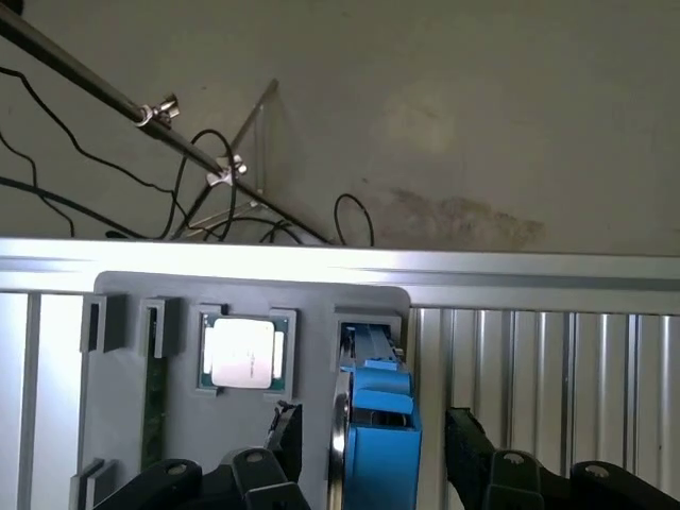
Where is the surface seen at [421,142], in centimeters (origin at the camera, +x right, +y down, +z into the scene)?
(22.1, -31.5, 112.3)

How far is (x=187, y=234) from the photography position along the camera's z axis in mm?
943

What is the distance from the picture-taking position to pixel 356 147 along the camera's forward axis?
112.3 centimetres

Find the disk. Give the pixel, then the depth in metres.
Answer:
[376,425], 0.117 metres

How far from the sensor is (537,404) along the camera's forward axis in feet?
0.890

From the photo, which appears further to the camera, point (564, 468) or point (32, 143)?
point (32, 143)

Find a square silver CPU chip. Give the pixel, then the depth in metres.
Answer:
[241, 353], 0.254 metres

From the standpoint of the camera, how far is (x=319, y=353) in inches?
10.47

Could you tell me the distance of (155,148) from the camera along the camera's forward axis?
3.752ft

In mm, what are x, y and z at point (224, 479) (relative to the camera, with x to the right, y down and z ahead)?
(-27, 52, 99)

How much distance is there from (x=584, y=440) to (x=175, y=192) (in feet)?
3.565

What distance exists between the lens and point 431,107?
44.40 inches

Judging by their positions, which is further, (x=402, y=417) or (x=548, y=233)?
(x=548, y=233)

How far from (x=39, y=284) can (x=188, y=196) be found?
90.2cm

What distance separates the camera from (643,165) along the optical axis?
1104 millimetres

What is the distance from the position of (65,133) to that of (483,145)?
115.7 centimetres

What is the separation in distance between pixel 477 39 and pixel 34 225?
1.327 metres

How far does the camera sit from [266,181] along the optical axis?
3.673ft
